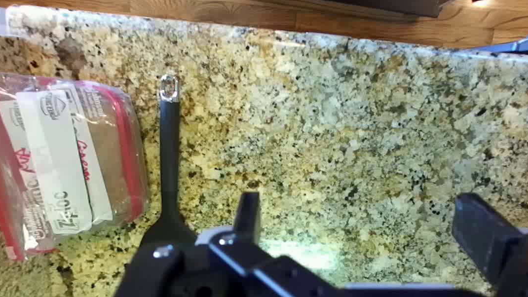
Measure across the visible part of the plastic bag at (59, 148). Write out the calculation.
Real size: about 17.4 cm
Edges: (36, 77), (86, 231)
Size in pixels = sqrt((86 - 36)^2 + (231 - 77)^2) = 162 px
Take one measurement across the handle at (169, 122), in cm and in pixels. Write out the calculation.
Real size: about 16.7 cm
Edges: (168, 75), (171, 210)
Size in pixels = sqrt((171 - 168)^2 + (210 - 75)^2) = 135 px
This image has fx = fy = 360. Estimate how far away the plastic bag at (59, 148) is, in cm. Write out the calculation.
Depth = focal length * real size / size in pixels = 360 * 17.4 / 162 = 38.7 cm
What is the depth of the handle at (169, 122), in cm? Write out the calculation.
Depth = focal length * real size / size in pixels = 360 * 16.7 / 135 = 44.5 cm
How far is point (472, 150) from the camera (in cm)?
44.1
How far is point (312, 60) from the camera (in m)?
0.418
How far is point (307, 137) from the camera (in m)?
0.444
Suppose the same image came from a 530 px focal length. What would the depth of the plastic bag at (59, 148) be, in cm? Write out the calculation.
Depth = focal length * real size / size in pixels = 530 * 17.4 / 162 = 56.9 cm
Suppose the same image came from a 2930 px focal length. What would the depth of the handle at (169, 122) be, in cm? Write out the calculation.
Depth = focal length * real size / size in pixels = 2930 * 16.7 / 135 = 362.5 cm
